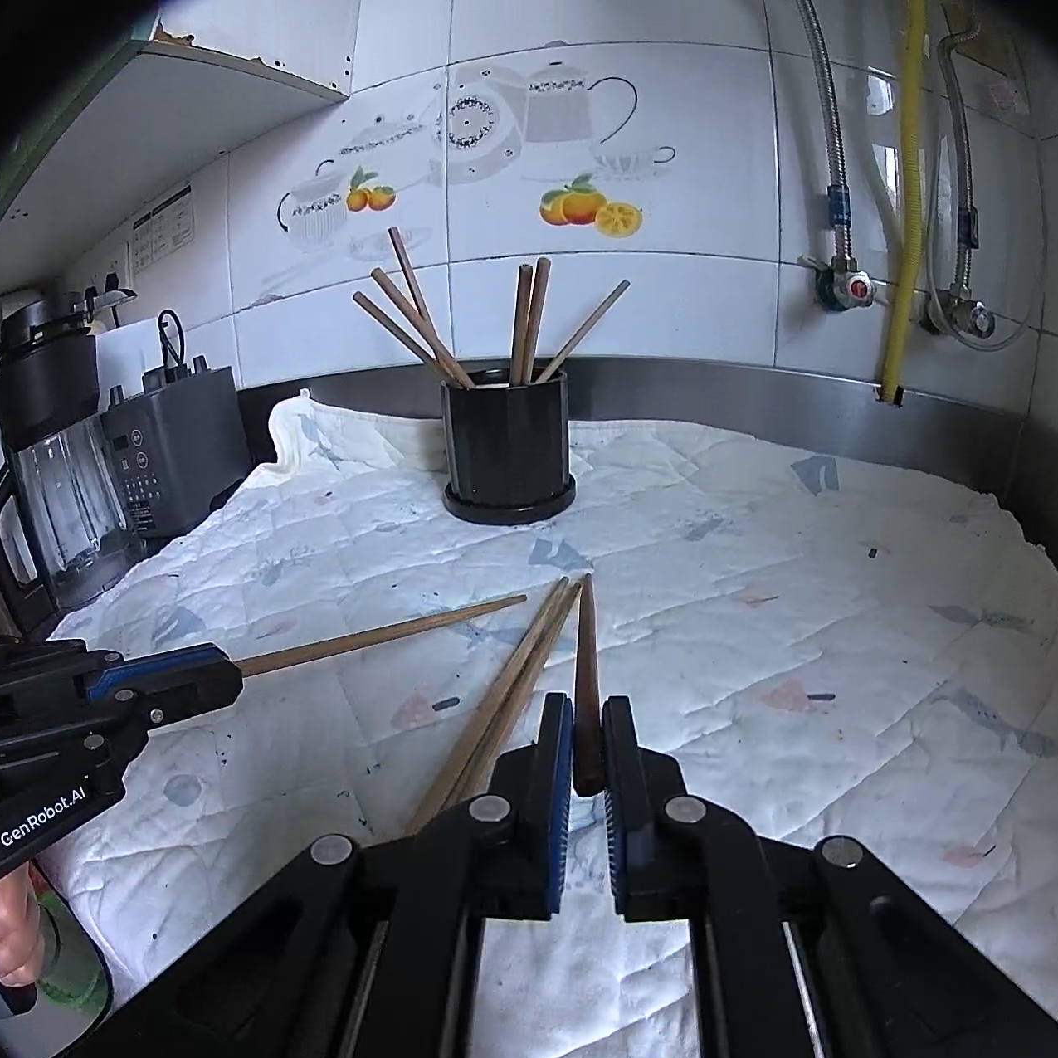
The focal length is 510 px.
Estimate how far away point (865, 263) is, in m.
0.377
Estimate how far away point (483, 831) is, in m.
0.072
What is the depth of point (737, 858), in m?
0.065
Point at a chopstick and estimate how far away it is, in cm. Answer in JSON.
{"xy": [622, 286], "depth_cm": 40.0}
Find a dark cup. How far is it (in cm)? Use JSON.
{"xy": [507, 436], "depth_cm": 37.3}
